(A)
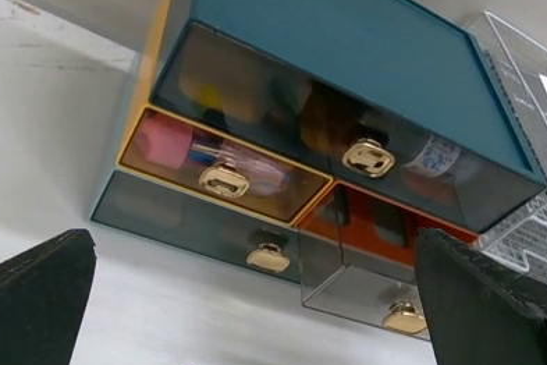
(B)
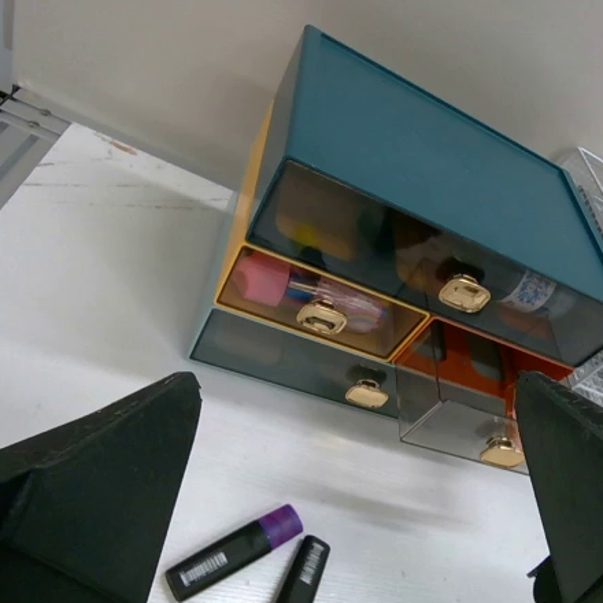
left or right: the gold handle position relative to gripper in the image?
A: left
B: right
B
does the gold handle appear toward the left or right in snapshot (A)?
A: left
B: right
B
